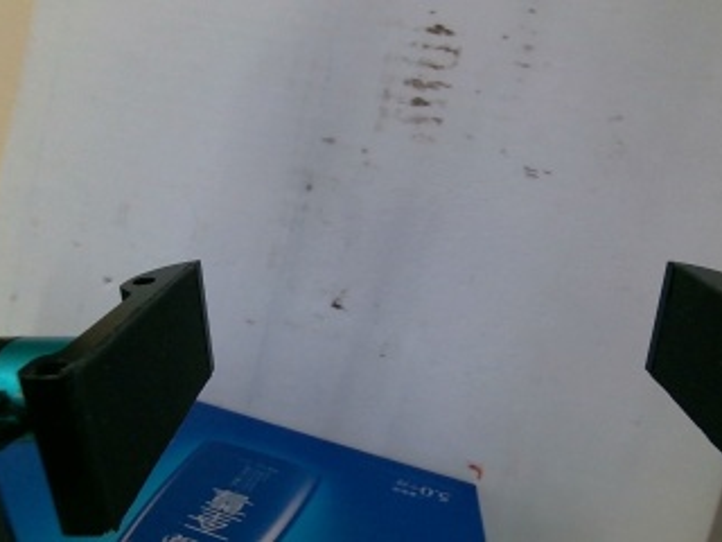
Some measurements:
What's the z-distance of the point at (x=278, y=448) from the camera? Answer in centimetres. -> Approx. 28.9 cm.
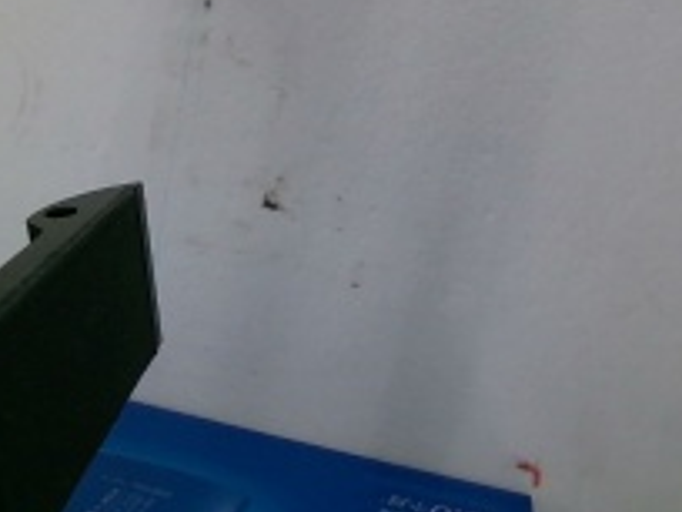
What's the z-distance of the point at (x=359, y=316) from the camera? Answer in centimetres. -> Approx. 26.8 cm.
